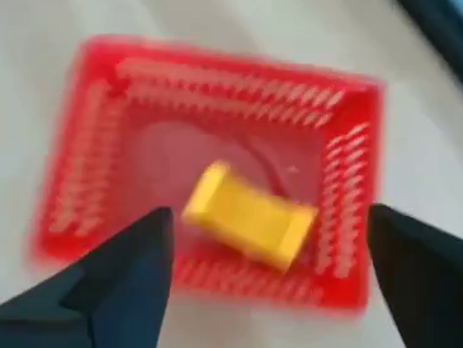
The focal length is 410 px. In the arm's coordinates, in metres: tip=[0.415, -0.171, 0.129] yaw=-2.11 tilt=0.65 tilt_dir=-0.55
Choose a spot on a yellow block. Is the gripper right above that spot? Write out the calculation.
Yellow block: pixel (247, 217)
Going straight down, the gripper lands at: (246, 255)
Offset right in the picture ≈ 0.001 m
Offset up in the picture ≈ 0.018 m
Picture right, in the arm's axes = (cos(yaw), sin(yaw)) = (cos(-2.11), sin(-2.11)) = (-0.513, -0.858)
Picture up, in the arm's axes = (-sin(yaw), cos(yaw)) = (0.858, -0.513)
Move = offset right × picture right + offset up × picture up = 0.001 × (-0.513, -0.858) + 0.018 × (0.858, -0.513) = (0.015, -0.010) m
New position = tip + move = (0.415, -0.171) + (0.015, -0.010) = (0.430, -0.181) m
Distance to move = √(0.015² + (-0.010)²) = 0.018 m
Lined up (within 0.02 m)? 0.018 < 0.02, so yes
